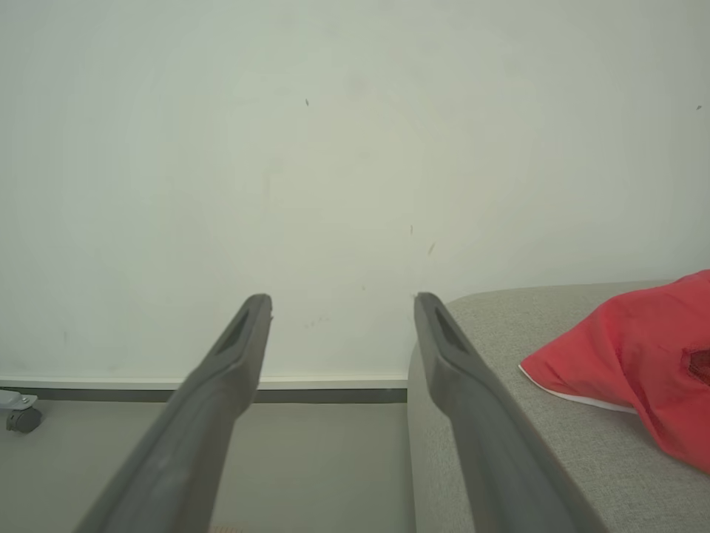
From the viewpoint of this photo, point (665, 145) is 52.1cm away.
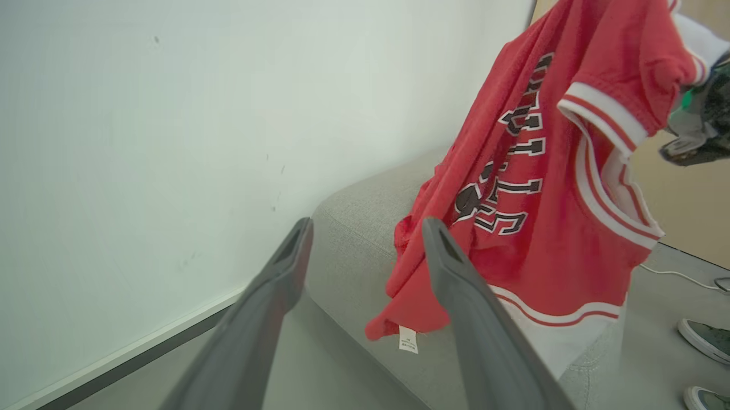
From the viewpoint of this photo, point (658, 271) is 104.3cm away.
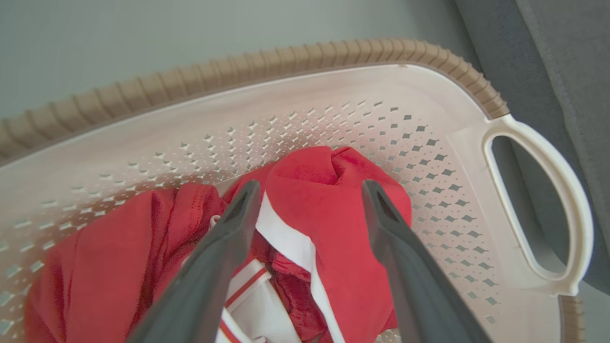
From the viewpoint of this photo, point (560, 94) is 22.8cm away.
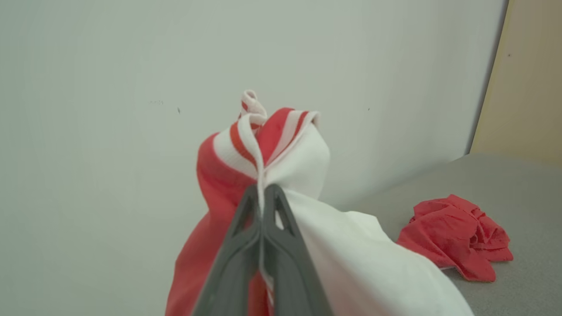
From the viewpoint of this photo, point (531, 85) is 118.3cm away.
